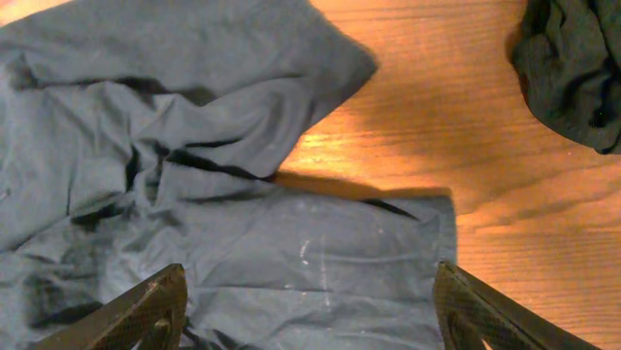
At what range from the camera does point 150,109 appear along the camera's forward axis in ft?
0.958

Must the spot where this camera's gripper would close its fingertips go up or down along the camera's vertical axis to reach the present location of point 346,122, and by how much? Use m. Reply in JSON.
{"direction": "up", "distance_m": 0.080}

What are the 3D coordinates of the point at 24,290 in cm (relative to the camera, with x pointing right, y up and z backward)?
(-26.0, -10.7, -28.7)

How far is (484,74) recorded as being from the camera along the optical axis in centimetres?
26.5

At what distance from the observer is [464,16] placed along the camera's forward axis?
27.5 cm

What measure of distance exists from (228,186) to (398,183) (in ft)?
0.478

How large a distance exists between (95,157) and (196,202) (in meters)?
0.112

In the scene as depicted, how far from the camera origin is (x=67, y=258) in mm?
290

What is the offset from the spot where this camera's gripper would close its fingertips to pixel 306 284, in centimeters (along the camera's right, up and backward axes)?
(-0.1, -5.5, -16.1)

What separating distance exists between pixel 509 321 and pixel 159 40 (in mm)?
354

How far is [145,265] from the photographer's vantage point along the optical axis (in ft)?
0.913

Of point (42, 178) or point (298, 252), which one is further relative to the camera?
point (42, 178)

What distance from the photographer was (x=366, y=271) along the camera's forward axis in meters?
0.252

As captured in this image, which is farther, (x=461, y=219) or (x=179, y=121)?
(x=179, y=121)

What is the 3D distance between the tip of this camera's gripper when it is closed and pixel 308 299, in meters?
0.173

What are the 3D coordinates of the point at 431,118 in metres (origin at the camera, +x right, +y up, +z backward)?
(0.105, 0.047, -0.266)

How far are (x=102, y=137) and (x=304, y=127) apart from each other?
0.639 feet

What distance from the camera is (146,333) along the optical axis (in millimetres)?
76

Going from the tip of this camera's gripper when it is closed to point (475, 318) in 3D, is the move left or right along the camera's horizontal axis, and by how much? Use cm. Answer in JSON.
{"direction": "right", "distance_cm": 3.9}

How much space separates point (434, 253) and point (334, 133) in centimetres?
12.7

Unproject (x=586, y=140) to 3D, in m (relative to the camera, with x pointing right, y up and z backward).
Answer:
(0.205, 0.024, -0.229)

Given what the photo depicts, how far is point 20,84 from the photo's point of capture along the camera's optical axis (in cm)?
31.6

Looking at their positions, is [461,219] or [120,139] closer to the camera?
[461,219]

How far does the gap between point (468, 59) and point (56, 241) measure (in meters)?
0.408

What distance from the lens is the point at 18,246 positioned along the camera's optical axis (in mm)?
299
